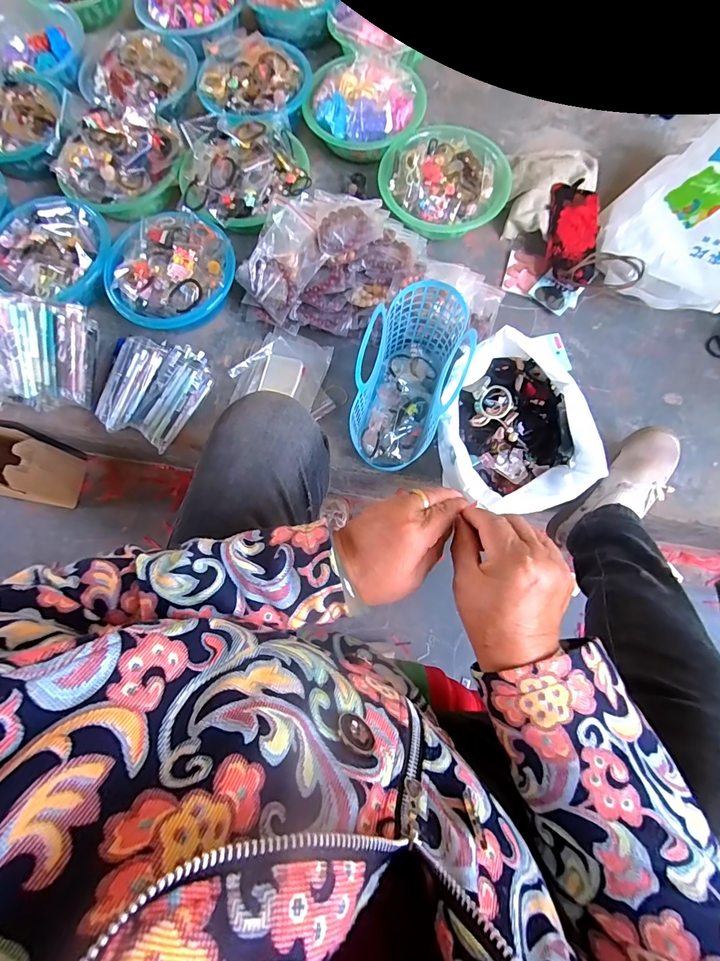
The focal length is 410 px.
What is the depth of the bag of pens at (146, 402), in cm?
70.8
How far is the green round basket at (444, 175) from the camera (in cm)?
78.6
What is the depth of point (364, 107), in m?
0.772
